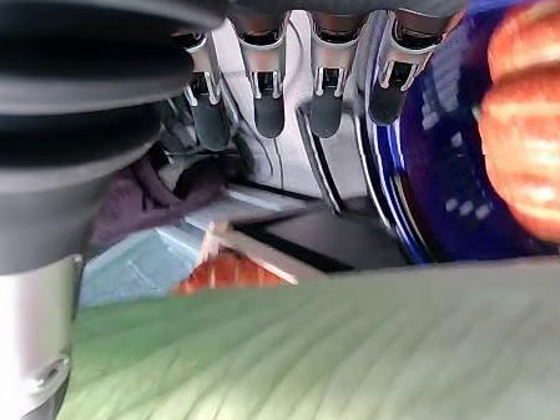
Q1. In this picture, how far from the camera is point (20, 404)? (Unit: cm)
A1. 7.0 centimeters

Q2. Need the farther of point (193, 90) and point (356, 158) from the camera.
A2. Point (356, 158)

Q3. Camera-to-point (520, 416) range? (Unit: cm)
A3. 9.2 centimeters

